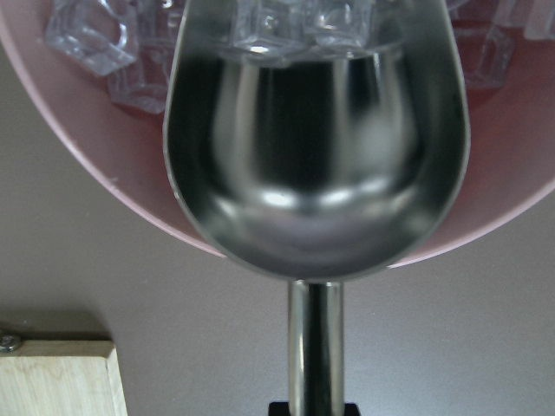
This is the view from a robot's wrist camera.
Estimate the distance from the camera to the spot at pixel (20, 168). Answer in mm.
226 millimeters
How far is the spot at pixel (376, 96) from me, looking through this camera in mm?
146 millimeters
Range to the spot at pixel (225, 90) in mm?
147 millimeters
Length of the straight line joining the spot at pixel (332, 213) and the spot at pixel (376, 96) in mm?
46 millimeters
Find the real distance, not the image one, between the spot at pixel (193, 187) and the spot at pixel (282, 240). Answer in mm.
35 millimeters
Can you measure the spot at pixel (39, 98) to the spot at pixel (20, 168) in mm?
105 millimeters
